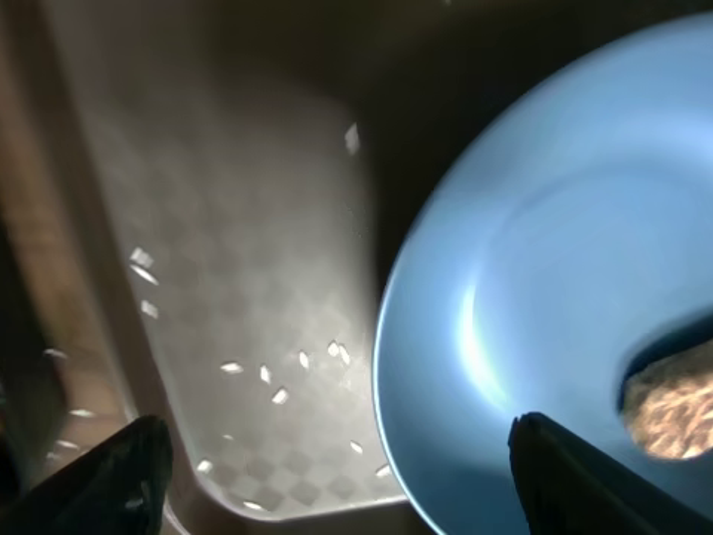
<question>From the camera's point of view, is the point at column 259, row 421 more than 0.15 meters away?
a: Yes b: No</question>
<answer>a</answer>
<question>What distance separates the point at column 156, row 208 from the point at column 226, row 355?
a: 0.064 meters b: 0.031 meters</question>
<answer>a</answer>
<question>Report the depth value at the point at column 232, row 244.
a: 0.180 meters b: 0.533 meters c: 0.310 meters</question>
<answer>a</answer>
